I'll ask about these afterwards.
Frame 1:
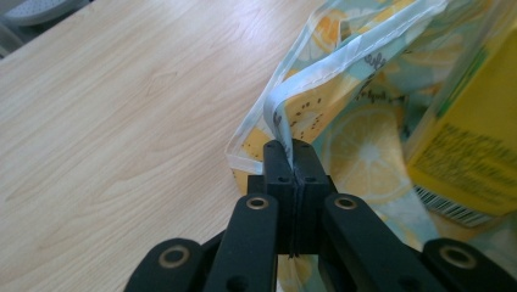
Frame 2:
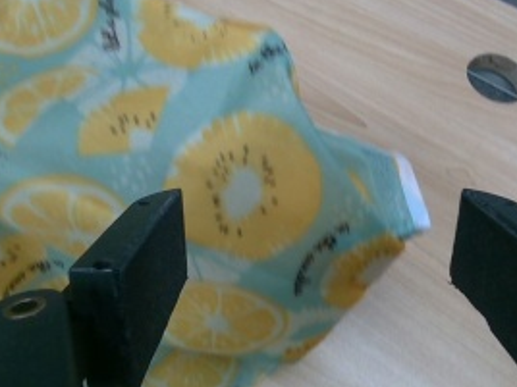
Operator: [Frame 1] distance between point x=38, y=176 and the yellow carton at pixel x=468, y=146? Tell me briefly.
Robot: Best guess: 26.3 centimeters.
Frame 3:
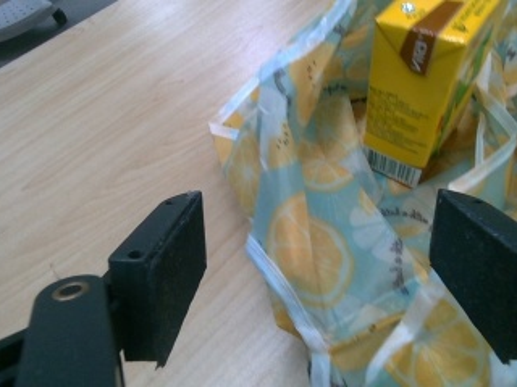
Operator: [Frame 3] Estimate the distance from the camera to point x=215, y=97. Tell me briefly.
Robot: Maybe 30.3 centimeters.
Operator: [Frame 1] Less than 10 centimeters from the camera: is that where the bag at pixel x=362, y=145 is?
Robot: No.
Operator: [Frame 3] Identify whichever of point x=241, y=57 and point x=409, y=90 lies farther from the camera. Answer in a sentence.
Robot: The farther one is point x=241, y=57.
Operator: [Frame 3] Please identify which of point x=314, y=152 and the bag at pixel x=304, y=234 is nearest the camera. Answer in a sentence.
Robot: The closer one is the bag at pixel x=304, y=234.
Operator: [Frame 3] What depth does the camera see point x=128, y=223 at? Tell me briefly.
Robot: About 25.1 centimeters.
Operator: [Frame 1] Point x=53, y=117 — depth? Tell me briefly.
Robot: Close to 22.7 centimeters.
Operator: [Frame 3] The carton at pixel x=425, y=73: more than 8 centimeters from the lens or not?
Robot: Yes.
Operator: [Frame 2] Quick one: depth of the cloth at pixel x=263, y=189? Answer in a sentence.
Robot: It's 15.7 centimeters away.
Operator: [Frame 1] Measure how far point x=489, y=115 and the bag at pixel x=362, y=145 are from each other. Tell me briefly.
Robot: Roughly 8.1 centimeters in a straight line.
